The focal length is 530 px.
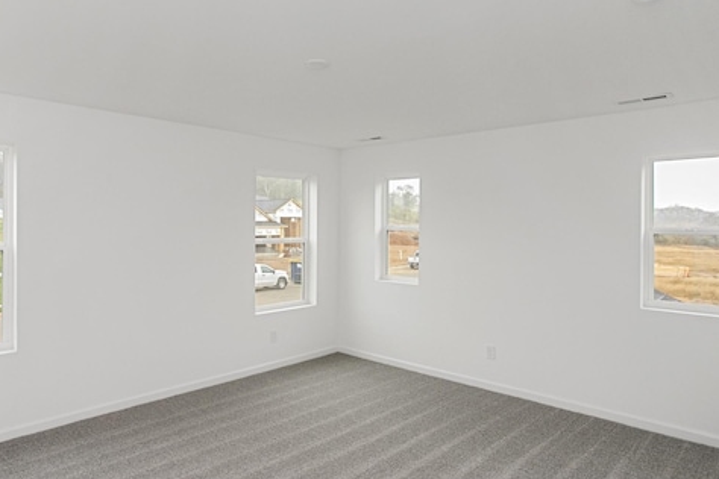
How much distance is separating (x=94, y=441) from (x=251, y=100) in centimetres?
263

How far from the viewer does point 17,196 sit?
3.63m

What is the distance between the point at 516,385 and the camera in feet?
16.2

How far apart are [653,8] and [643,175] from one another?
2267mm

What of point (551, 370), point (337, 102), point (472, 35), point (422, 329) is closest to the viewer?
point (472, 35)

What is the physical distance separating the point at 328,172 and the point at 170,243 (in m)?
2.17

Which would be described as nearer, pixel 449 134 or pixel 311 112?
pixel 311 112

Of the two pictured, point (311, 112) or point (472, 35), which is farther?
point (311, 112)

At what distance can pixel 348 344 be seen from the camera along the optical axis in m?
6.31

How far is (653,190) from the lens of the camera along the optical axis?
428 centimetres

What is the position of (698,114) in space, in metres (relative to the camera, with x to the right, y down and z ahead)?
(2.42, -0.90, 3.95)

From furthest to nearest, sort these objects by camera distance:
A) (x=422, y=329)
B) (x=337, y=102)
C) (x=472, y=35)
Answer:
(x=422, y=329)
(x=337, y=102)
(x=472, y=35)

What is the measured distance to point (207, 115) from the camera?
4.33 metres

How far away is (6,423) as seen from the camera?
11.9ft

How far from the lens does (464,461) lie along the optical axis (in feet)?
11.8

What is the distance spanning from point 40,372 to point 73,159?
5.21 feet

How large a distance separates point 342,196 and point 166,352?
2.71 m

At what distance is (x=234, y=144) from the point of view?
16.8ft

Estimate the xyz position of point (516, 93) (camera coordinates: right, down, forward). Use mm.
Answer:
(1058, -995, 3642)

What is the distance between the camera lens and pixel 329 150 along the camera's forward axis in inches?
243

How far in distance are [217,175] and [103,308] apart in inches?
62.2

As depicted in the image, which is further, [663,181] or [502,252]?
[502,252]

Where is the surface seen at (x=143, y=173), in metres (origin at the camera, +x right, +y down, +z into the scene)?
(-1.83, -0.56, 4.38)
